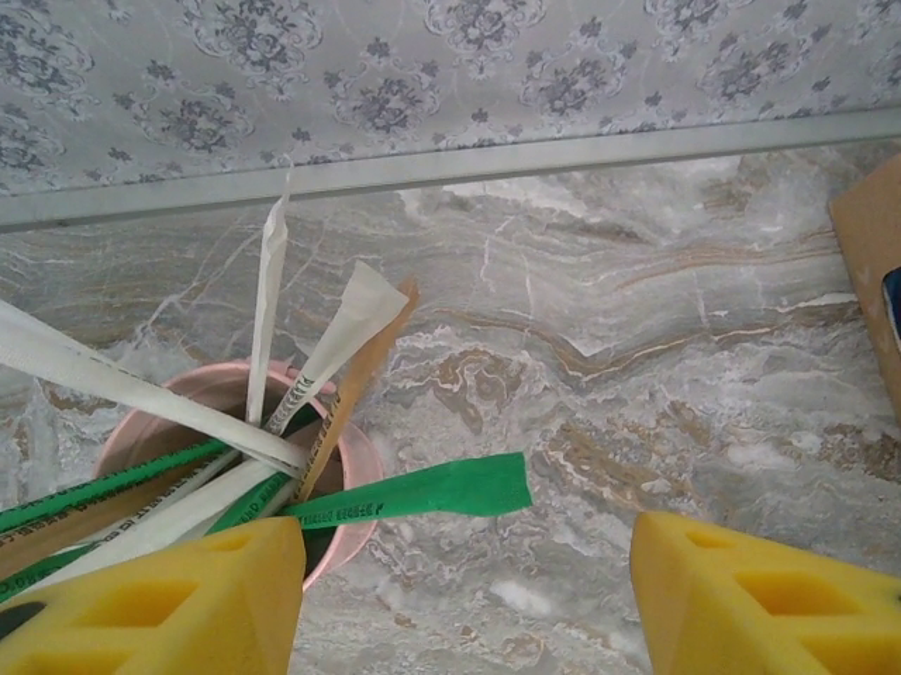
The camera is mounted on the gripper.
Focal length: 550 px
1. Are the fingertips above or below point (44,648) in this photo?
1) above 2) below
1) above
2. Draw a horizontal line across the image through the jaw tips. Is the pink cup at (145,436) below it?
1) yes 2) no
2) no
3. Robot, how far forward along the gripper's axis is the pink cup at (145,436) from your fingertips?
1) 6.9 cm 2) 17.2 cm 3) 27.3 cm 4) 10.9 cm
4) 10.9 cm
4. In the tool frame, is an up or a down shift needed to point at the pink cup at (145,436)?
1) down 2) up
1) down
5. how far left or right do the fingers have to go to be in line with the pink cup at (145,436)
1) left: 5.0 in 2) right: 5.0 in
1) left: 5.0 in
